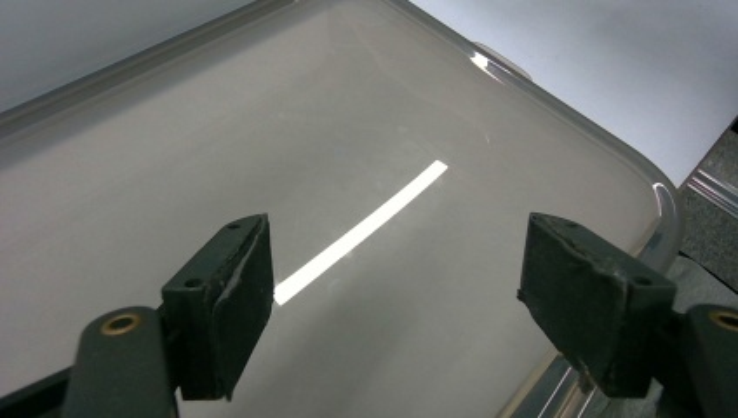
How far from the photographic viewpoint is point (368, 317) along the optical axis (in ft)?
0.447

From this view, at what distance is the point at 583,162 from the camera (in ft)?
0.603

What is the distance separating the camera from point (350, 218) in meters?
0.156

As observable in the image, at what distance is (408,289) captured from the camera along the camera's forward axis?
14.3 centimetres

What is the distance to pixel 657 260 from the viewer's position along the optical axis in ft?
0.505

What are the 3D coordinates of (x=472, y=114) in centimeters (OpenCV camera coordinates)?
(5.3, -4.8, 19.2)

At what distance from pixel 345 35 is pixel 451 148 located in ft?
0.304

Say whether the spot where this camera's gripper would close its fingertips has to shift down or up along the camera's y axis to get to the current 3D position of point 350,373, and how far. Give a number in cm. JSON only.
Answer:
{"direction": "down", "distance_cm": 4.8}

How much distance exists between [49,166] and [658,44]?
34.0cm

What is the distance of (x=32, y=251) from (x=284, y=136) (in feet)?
0.339

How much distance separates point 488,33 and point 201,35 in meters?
0.164

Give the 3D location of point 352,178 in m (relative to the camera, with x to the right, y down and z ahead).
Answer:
(-0.007, -0.013, 0.166)

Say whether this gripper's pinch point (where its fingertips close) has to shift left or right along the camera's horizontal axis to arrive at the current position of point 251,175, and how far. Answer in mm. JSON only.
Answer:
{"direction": "left", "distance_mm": 60}

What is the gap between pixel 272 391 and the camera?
0.122 m

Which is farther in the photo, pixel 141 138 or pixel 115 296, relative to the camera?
pixel 141 138

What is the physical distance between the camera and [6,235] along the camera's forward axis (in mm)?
138

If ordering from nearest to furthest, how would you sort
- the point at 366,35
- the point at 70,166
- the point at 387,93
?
the point at 70,166 < the point at 387,93 < the point at 366,35

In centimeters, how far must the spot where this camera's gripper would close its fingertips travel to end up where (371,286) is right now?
3.7

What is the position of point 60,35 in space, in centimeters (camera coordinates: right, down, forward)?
(-12.9, -7.3, 15.7)

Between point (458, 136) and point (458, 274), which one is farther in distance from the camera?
point (458, 136)

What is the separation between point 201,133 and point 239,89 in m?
0.031

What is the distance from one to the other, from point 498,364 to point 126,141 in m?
0.176

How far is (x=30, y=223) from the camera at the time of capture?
141mm

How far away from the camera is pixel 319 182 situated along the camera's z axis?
16.3 centimetres

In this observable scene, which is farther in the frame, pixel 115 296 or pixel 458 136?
pixel 458 136

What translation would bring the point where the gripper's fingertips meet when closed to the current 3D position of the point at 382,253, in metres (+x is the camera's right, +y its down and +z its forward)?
(-0.005, 0.010, 0.036)

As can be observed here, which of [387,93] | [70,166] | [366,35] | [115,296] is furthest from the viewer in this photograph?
[366,35]
